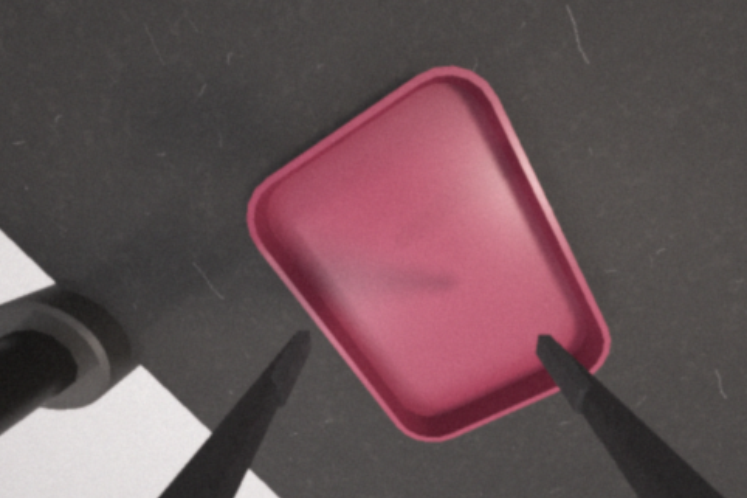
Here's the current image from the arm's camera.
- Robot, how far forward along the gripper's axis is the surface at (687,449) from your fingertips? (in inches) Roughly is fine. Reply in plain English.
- The gripper's remaining advance to be level with the surface at (687,449) is 3 in.
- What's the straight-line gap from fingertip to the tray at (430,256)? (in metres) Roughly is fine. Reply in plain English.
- Distance from the claw tips to the tray at (430,256) is estimated at 0.07 m.
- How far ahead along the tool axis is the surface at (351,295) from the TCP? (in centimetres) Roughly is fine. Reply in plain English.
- Along where the gripper points, the separation between its tips and the surface at (351,295) is 6 cm.
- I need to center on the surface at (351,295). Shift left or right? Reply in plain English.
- In this image, the surface at (351,295) sits on the gripper's left.
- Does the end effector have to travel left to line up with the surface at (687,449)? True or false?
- False.
